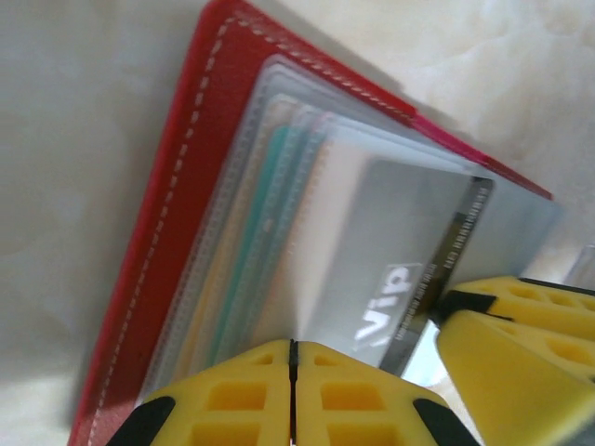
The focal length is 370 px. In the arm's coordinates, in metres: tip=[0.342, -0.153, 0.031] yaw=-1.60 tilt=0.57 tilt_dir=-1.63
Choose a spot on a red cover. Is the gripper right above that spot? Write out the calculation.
Red cover: pixel (234, 39)
Going straight down, the gripper lands at: (265, 324)
Offset right in the image ≈ -0.007 m
Offset up in the image ≈ 0.073 m
Image right, in the arm's axes = (cos(yaw), sin(yaw)) = (cos(-1.60), sin(-1.60)) = (-0.029, -1.000)
Image up, in the arm's axes = (-sin(yaw), cos(yaw)) = (1.000, -0.029)
Move = offset right * image right + offset up * image up = -0.007 * (-0.029, -1.000) + 0.073 * (1.000, -0.029) = (0.073, 0.005) m
New position = tip + move = (0.342, -0.153) + (0.073, 0.005) = (0.415, -0.148) m
Distance to move = sqrt(0.073^2 + 0.005^2) = 0.073 m
Lined up (within 0.02 m)? 0.073 >= 0.02, so no
